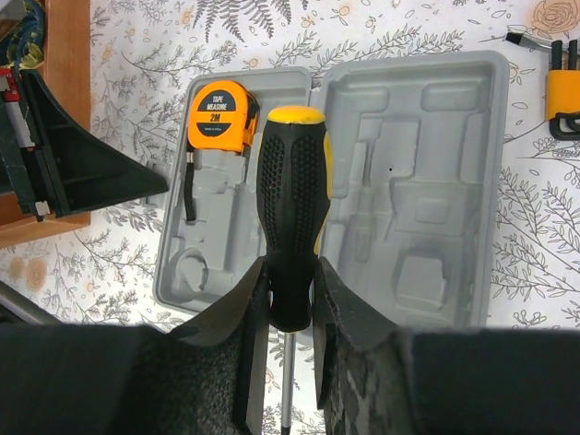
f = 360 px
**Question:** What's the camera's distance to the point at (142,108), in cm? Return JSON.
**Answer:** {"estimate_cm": 38}

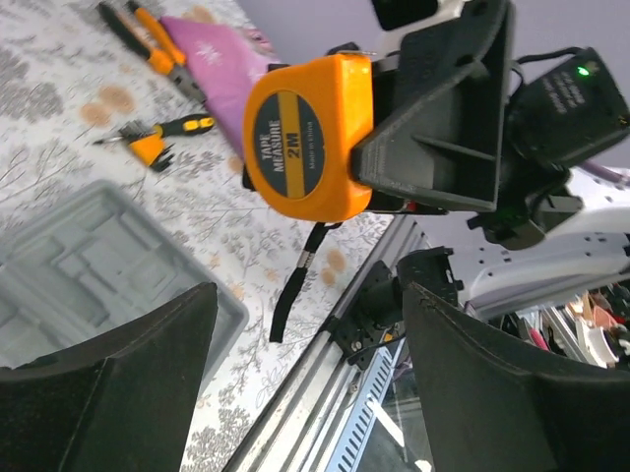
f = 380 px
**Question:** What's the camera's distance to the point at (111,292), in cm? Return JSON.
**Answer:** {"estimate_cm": 33}

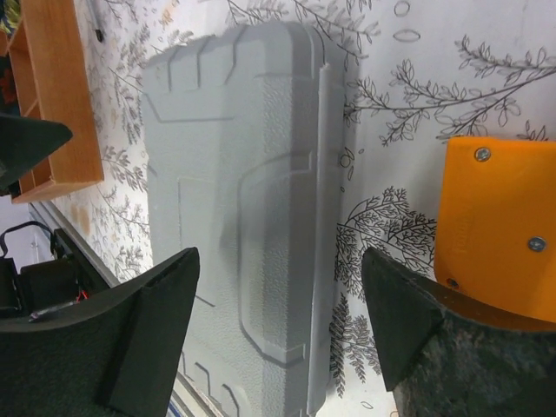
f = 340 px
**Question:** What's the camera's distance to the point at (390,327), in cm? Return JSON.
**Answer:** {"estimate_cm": 11}

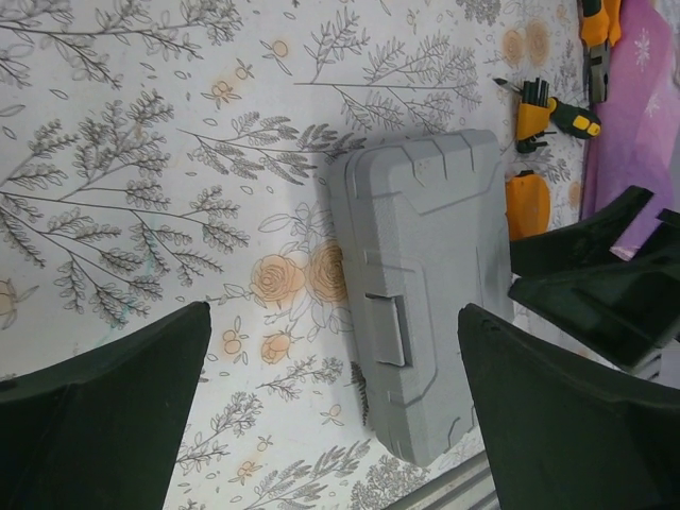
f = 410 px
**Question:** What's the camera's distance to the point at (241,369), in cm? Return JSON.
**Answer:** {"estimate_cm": 22}

